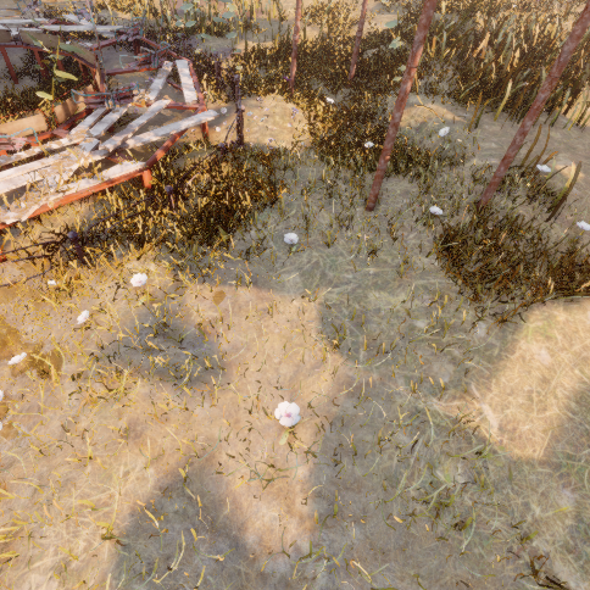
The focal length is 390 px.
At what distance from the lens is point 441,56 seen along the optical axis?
1189cm

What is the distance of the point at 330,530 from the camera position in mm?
4367

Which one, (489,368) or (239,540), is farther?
(489,368)

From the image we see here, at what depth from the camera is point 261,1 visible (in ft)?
64.4

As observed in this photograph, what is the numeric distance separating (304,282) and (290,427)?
246 cm

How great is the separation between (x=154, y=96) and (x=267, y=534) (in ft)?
33.6

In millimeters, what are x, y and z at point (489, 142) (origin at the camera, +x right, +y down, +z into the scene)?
(4730, -3716, 10122)

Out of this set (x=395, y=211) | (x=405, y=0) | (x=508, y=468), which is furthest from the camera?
(x=405, y=0)

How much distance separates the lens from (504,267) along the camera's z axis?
20.8 ft

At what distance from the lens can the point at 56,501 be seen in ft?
13.6

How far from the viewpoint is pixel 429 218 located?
23.8ft

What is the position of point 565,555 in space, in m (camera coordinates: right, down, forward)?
(2.86, 2.78, 4.22)

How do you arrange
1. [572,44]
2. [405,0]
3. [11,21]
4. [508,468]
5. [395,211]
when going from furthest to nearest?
1. [405,0]
2. [11,21]
3. [395,211]
4. [572,44]
5. [508,468]

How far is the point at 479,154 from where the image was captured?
9621 mm

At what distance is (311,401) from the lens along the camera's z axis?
519cm

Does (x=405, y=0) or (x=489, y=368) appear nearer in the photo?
(x=489, y=368)

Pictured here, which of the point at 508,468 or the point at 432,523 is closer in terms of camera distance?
the point at 432,523

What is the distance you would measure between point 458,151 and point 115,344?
29.8ft

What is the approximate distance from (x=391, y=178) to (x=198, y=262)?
181 inches

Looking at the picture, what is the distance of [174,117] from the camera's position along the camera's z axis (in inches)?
480

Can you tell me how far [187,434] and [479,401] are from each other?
12.8 ft

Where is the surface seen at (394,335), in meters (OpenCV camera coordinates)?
(1.47, 0.63, 5.91)

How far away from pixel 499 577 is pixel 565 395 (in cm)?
256
